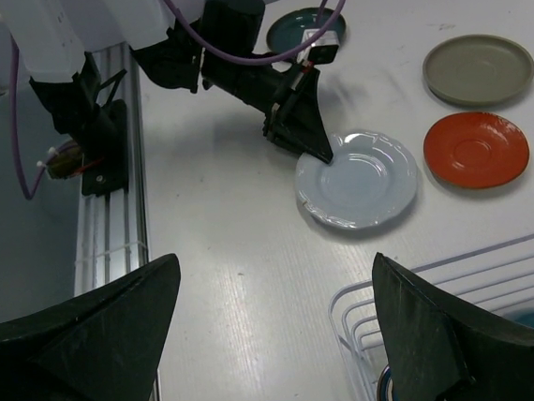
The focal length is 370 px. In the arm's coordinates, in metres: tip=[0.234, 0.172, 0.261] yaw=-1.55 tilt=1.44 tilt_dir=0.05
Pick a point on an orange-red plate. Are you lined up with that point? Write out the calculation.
Orange-red plate: at (474, 150)
Going straight down, the gripper lands at: (332, 374)
Offset right in the picture ≈ 0.190 m
Offset up in the picture ≈ 0.251 m
Picture right, in the arm's axes = (cos(yaw), sin(yaw)) = (cos(-1.55), sin(-1.55)) = (0.021, -1.000)
Picture up, in the arm's axes = (-sin(yaw), cos(yaw)) = (1.000, 0.021)
Move = offset right × picture right + offset up × picture up = 0.190 × (0.021, -1.000) + 0.251 × (1.000, 0.021) = (0.255, -0.185) m
Target = tip + move = (0.234, 0.172) + (0.255, -0.185) = (0.489, -0.013) m
Length of the move = √(0.255² + (-0.185)²) = 0.315 m
Lined up (within 0.02 m)? 0.315 ≥ 0.02, so no
